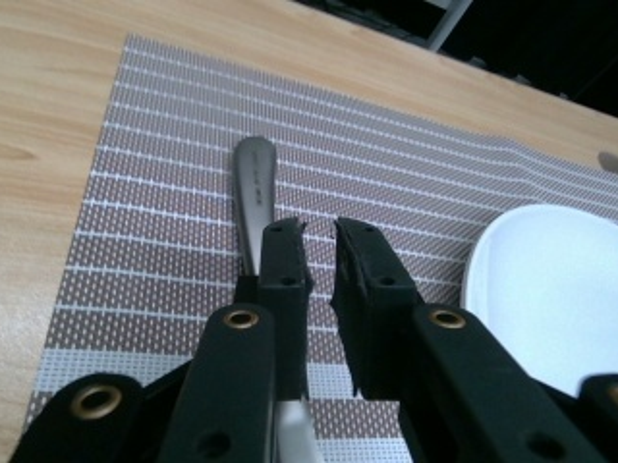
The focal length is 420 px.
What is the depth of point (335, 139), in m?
0.208
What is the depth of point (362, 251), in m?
0.088
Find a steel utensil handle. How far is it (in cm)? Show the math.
Location: (253, 153)
Edges: (236, 206), (273, 206)
Apparent size = 273 - 236 = 37 px
True size: about 1.4 cm
Distance from the camera = focal length * true size / apparent size = 420 * 1.4 / 37 = 15.9 cm
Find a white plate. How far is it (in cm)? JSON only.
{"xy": [576, 290], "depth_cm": 20.0}
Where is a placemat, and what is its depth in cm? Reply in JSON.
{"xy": [383, 168], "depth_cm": 20.9}
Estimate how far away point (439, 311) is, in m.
0.072
